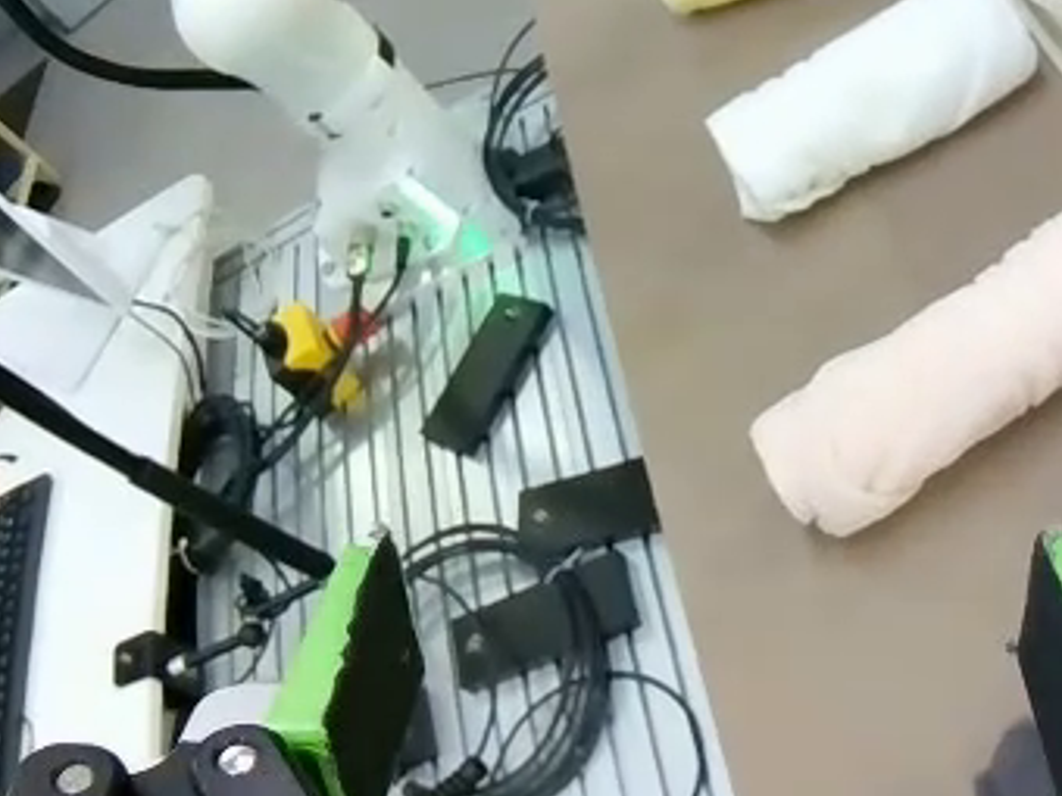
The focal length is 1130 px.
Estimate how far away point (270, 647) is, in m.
0.904
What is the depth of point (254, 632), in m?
0.842
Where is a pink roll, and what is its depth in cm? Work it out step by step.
Pixel: (1057, 310)
Endpoints: (915, 317), (990, 432)
Apparent span = √((990 − 915)² + (432 − 317)²) = 137 px
Actual span ≈ 7.0 cm
Distance = focal length × actual span / apparent span = 1130 × 7.0 / 137 = 57.7 cm
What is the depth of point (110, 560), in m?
0.969
